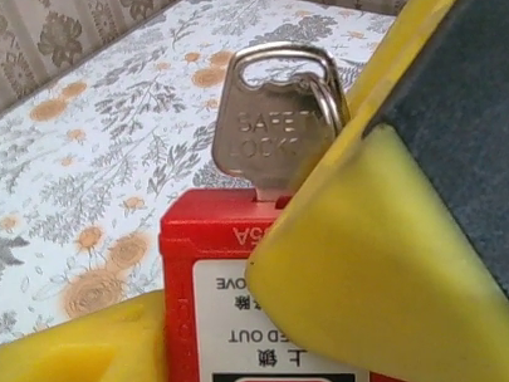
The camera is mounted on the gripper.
1. Does the red plastic safety padlock located at [197, 246] lie on the left-hand or right-hand side of the gripper?
left
2. What about the flat silver key located at [264, 126], within 21mm of the jaw tips? Write 1 for yes and 0 for no.
0
